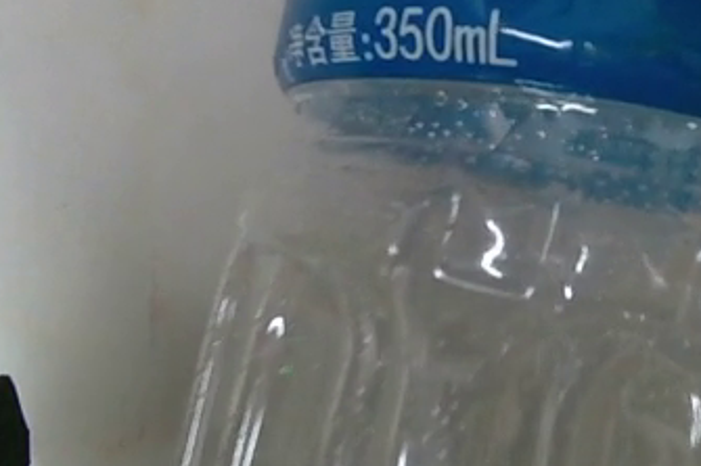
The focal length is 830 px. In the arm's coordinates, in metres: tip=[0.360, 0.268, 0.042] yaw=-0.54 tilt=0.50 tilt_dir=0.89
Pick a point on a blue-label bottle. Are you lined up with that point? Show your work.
Blue-label bottle: pixel (616, 42)
Going straight down, the gripper lands at: (408, 397)
Offset right in the image ≈ 0.012 m
Offset up in the image ≈ 0.039 m
Image right, in the arm's axes = (cos(yaw), sin(yaw)) = (cos(-0.54), sin(-0.54)) = (0.858, -0.514)
Image up, in the arm's axes = (-sin(yaw), cos(yaw)) = (0.514, 0.858)
Move = offset right × image right + offset up × image up = 0.012 × (0.858, -0.514) + 0.039 × (0.514, 0.858) = (0.030, 0.027) m
Target = tip + move = (0.360, 0.268) + (0.030, 0.027) = (0.390, 0.295) m
Distance to move = √(0.030² + 0.027²) = 0.040 m
Lined up (within 0.02 m)? 0.040 ≥ 0.02, so no
